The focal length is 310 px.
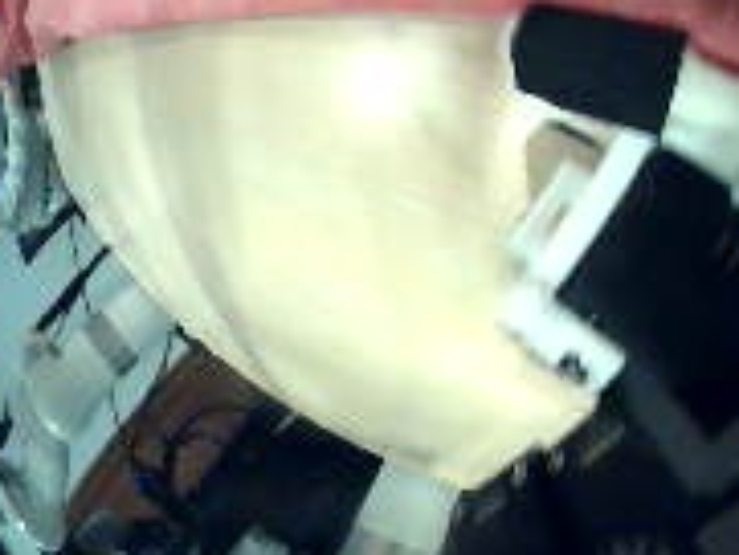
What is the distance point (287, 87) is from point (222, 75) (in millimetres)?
32

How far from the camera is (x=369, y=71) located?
6.1 centimetres

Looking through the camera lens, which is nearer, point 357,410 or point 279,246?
point 279,246

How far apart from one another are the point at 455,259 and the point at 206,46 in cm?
10.8

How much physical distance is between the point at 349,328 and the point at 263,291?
2.13 inches

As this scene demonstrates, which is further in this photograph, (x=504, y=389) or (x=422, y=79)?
(x=504, y=389)

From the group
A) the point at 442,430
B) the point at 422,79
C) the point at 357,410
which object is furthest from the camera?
the point at 357,410

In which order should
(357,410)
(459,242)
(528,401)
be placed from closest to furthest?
(459,242)
(528,401)
(357,410)

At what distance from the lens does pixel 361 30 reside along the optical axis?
5.5 cm

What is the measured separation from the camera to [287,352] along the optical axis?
21.3 cm

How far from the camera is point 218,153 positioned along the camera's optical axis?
112 mm

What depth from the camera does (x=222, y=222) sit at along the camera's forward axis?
145 millimetres

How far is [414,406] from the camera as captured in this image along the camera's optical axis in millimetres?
173

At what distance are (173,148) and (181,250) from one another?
0.307 feet

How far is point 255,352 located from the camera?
261 millimetres

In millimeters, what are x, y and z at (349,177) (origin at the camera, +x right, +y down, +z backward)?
(-7, -28, -85)

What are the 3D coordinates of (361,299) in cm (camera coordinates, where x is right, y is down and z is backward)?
(-0.3, 0.9, -12.3)

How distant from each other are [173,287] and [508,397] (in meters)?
0.304

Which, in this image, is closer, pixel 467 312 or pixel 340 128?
pixel 340 128

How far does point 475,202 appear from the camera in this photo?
0.229ft

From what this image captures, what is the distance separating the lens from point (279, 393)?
1.061ft

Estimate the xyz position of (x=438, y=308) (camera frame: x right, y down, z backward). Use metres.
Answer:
(0.023, 0.011, -0.103)

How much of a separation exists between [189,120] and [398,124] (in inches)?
3.81
